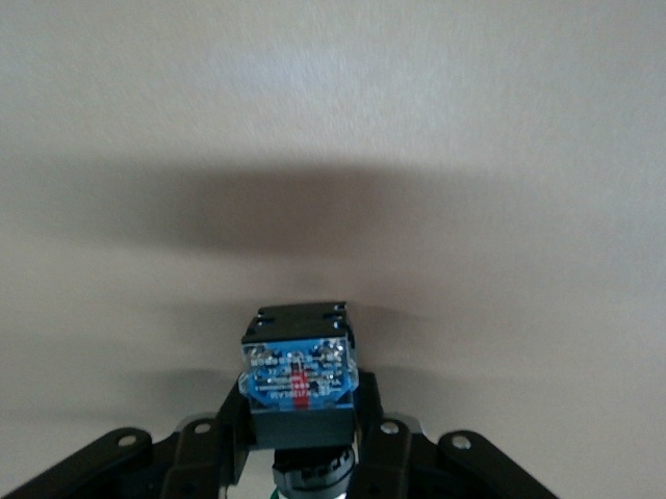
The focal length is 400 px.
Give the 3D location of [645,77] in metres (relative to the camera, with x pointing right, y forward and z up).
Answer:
(0.103, 0.132, 0.058)

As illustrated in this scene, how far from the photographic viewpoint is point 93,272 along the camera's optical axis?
0.484 ft

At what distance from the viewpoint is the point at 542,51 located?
0.130 meters

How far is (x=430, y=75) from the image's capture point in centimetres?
13.2

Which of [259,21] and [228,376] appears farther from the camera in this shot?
[228,376]

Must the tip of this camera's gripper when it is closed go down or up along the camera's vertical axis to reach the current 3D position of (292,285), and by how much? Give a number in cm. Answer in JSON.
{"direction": "up", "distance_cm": 4.7}

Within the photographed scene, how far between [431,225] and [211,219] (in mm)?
78

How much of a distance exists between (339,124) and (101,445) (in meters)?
0.118

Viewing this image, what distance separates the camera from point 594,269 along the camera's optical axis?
0.149 meters

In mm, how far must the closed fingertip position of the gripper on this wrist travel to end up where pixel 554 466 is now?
109

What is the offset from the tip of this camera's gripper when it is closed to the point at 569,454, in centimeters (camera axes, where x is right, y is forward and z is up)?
(11.0, 0.5, -2.7)

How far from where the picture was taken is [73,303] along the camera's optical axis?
0.150 m

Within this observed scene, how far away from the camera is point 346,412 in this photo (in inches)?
5.07

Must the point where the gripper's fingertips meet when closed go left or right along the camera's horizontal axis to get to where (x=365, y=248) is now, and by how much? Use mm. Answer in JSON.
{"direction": "right", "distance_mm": 22}

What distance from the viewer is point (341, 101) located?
133 mm

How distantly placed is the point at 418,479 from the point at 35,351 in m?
0.149

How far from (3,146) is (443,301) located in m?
0.164

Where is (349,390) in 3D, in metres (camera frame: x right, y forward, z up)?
(0.004, 0.129, -0.045)

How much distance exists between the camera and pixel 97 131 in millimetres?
135

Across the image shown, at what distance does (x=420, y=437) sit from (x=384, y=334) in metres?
0.042

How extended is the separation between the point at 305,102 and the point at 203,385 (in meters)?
0.114

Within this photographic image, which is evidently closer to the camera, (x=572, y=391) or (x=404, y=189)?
(x=404, y=189)

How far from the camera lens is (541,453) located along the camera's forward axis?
0.168 metres

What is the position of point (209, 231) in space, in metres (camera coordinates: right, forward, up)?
(-0.045, 0.144, 0.007)

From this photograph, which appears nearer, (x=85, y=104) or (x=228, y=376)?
(x=85, y=104)
